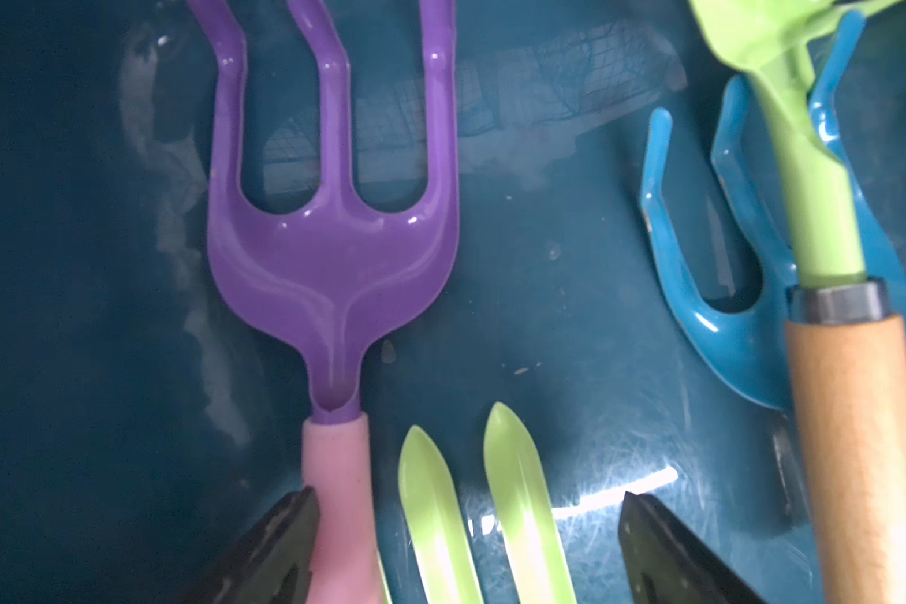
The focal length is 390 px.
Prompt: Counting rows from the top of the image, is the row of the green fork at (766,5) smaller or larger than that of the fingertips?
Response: Smaller

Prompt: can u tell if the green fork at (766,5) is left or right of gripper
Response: Right

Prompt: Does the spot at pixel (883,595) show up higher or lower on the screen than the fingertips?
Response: Lower

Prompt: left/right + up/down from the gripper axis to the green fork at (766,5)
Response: Right by 71 mm, up by 102 mm

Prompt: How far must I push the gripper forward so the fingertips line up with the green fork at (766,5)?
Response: 47 mm

